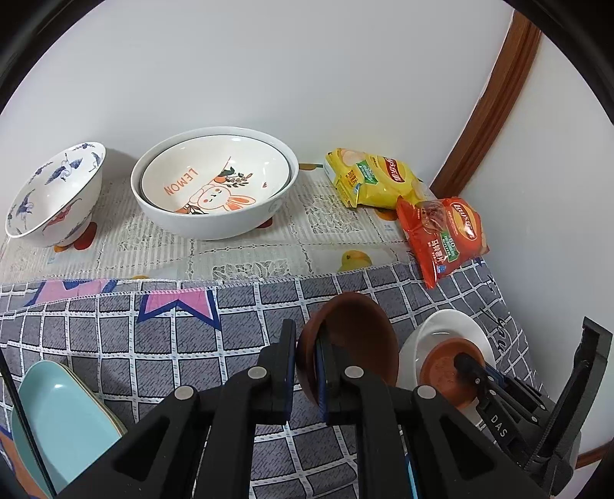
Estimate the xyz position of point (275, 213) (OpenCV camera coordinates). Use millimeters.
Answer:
(-36, -68, 299)

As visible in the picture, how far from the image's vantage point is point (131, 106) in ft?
0.666

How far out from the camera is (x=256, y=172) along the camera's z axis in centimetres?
30.2

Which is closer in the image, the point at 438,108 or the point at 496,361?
the point at 496,361

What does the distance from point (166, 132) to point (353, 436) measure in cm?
43.4

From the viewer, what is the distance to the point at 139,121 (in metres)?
0.229

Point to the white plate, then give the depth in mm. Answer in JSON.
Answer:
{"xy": [453, 326], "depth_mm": 204}

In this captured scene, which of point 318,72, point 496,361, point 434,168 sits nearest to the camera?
point 496,361

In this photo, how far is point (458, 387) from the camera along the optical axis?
0.528 feet

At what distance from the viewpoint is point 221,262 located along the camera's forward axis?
23.1 centimetres

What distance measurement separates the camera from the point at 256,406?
66 mm

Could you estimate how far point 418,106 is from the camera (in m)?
0.337

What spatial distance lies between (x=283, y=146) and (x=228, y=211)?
0.147m

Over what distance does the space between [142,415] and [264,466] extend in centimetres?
10.8

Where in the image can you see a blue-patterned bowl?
(54, 196)

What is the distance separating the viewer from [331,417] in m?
0.066

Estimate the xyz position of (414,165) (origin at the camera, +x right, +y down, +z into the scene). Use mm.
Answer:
(257, -234, 467)

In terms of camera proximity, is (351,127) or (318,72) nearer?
(318,72)

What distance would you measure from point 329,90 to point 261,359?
37.2 cm
